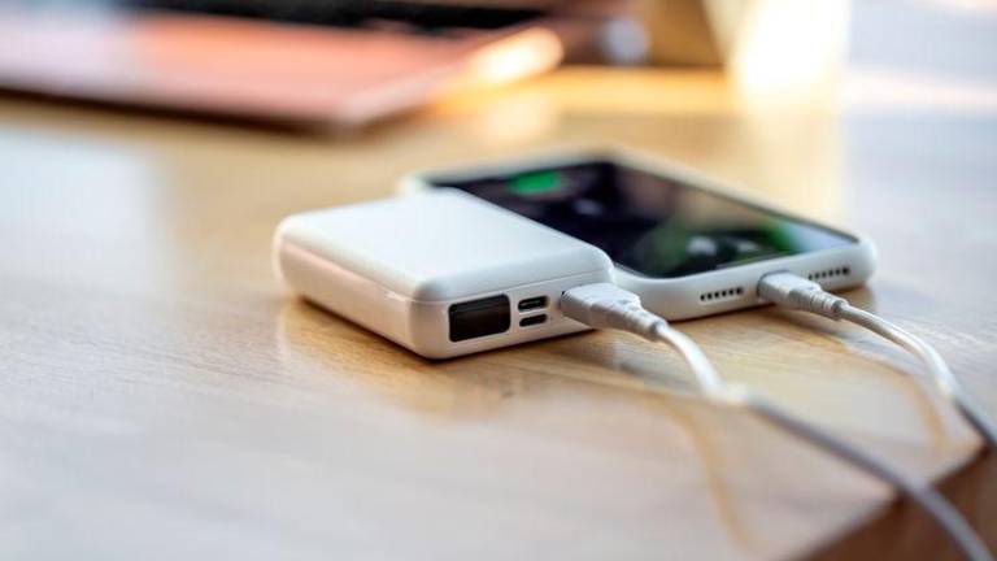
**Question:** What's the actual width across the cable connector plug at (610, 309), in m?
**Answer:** 0.012m or so.

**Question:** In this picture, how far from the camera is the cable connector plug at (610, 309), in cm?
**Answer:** 62.1cm or so.

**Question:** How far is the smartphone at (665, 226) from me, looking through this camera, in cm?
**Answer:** It's roughly 70.8cm from the lens.

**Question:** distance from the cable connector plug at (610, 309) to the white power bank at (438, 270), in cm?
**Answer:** It comes to 4.7cm.

